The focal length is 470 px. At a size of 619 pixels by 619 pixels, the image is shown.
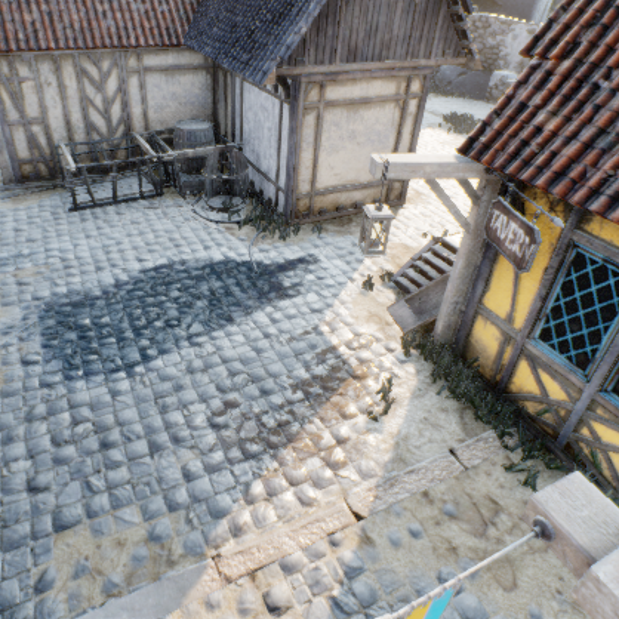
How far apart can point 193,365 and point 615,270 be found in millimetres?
4911

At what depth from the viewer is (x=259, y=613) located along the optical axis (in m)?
4.28

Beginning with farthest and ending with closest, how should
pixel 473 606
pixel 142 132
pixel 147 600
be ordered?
pixel 142 132 > pixel 473 606 > pixel 147 600

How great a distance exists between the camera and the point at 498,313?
6.11 meters

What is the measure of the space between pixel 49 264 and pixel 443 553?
734cm

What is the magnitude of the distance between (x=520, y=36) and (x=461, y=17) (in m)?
12.2

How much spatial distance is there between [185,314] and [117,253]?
2.29 meters

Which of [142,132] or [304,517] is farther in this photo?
[142,132]

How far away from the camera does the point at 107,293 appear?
24.6 feet

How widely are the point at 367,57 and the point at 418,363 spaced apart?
564cm

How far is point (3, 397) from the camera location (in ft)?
18.6

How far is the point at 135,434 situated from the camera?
18.0 ft

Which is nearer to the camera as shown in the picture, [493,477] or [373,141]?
[493,477]

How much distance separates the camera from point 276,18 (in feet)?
25.4

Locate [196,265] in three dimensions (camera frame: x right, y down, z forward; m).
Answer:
(-2.08, -0.81, 8.36)

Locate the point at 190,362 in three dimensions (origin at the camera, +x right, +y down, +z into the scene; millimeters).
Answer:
(-1674, 708, 6493)

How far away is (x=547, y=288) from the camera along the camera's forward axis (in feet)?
17.7

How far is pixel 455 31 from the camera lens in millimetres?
9144

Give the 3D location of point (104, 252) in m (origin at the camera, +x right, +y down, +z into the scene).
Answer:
(-3.85, -1.07, 8.44)

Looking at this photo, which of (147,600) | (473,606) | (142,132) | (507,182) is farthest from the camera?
(142,132)

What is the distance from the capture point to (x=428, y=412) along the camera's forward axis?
6251 mm

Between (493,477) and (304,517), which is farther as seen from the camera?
(493,477)

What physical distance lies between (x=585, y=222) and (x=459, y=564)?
3.48m
